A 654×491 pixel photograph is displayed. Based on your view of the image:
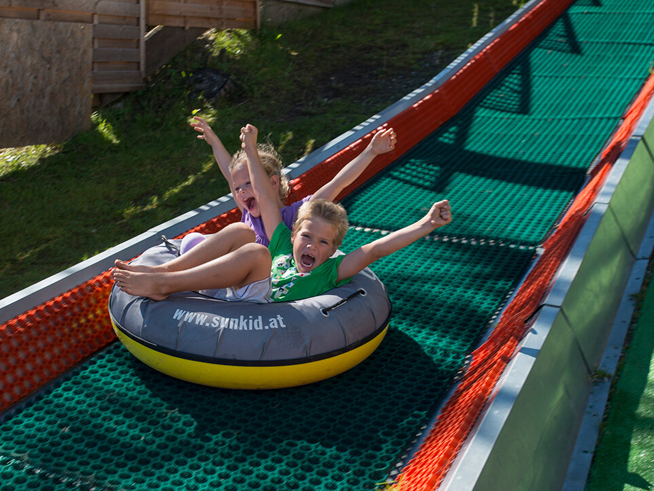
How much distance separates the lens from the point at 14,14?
19.2 ft

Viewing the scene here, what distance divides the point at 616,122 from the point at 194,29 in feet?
15.6

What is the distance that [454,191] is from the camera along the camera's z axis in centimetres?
499

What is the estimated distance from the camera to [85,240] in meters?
4.73

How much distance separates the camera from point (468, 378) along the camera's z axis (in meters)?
2.80

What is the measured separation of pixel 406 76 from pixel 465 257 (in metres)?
4.21

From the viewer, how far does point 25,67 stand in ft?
19.1

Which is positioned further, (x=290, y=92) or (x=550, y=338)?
(x=290, y=92)

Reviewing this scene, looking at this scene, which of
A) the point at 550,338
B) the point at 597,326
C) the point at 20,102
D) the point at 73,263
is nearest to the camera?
the point at 550,338

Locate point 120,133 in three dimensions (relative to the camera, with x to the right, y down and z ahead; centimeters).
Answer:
(-196, -107, 662)

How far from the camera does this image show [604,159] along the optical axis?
450 cm

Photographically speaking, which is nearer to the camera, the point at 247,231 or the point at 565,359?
the point at 565,359

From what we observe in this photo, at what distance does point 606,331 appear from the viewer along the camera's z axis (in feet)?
9.98

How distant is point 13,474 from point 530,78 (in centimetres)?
620

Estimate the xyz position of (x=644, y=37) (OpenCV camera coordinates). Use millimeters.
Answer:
(3358, -2198, 7459)

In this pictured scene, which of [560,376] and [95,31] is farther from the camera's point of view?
[95,31]

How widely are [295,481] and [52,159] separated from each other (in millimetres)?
4591

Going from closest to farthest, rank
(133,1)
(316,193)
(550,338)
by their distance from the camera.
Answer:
(550,338), (316,193), (133,1)

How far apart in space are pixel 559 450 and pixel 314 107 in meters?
5.34

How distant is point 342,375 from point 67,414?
43.3 inches

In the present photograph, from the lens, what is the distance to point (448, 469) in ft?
6.81

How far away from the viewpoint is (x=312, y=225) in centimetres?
301

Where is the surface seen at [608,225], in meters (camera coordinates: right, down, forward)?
(1.31, -0.10, 3.28)
